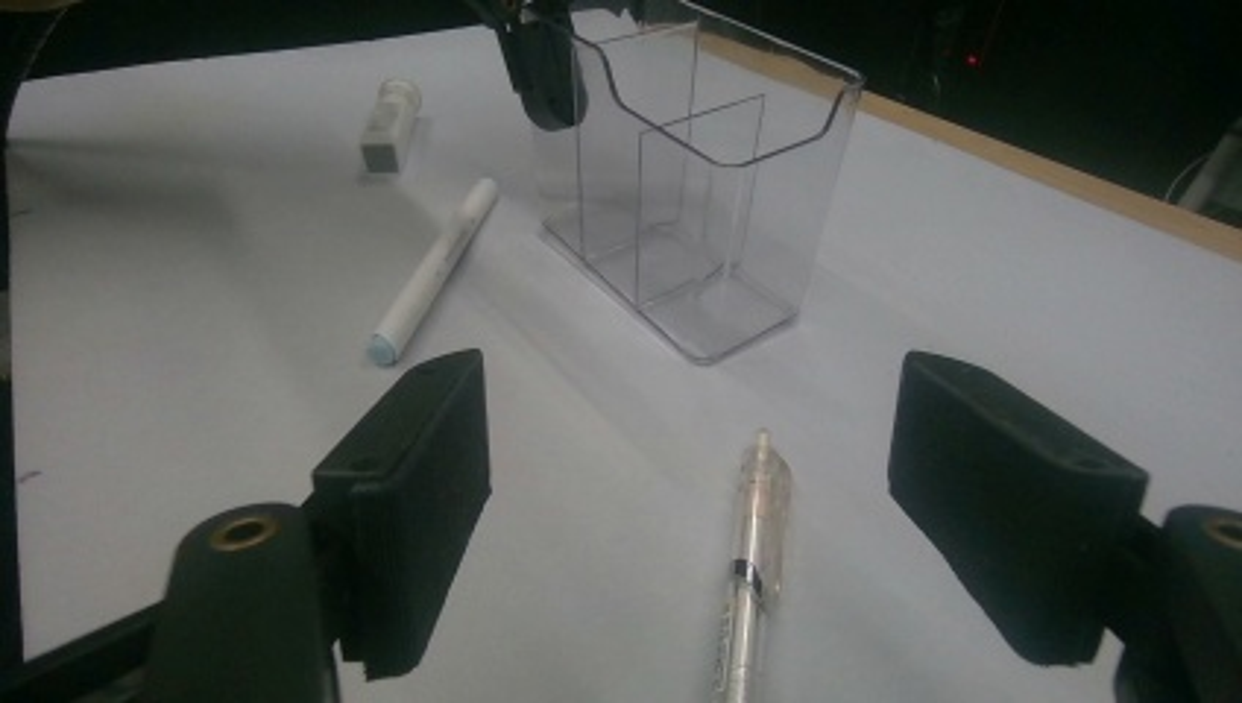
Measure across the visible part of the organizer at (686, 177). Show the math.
Actual size ~ 12.9 cm
Opposite edges: (538, 136), (824, 223)
Size in the image = sqrt((824 - 538)**2 + (223 - 136)**2) = 299 px
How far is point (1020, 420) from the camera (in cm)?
7.6
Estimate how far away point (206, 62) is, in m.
0.487
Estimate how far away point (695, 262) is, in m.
0.226
